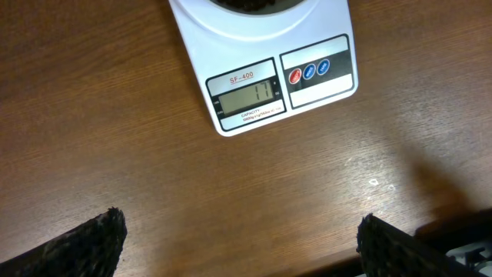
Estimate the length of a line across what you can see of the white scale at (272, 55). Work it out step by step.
Actual span ≈ 15.2 cm
Opposite edges: (194, 70), (350, 18)
Span in pixels = sqrt((350 - 194)^2 + (70 - 18)^2) = 164 px
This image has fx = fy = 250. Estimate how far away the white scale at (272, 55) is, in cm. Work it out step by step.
Distance = focal length * actual span / span in pixels = 250 * 15.2 / 164 = 23.2 cm
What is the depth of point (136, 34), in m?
0.238
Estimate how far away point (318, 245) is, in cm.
31.9
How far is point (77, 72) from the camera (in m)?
0.242
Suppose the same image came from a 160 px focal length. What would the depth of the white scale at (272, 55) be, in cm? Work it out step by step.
Distance = focal length * actual span / span in pixels = 160 * 15.2 / 164 = 14.8 cm
